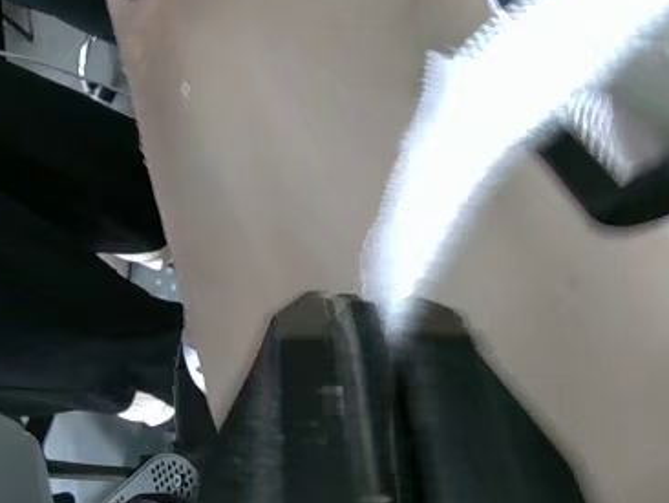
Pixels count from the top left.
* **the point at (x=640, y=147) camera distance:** 8.2 centimetres
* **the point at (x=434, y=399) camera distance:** 6.6 centimetres
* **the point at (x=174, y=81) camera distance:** 23.7 centimetres
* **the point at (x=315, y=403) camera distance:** 6.5 centimetres
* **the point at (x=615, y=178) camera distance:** 8.2 centimetres
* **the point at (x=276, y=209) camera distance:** 19.2 centimetres
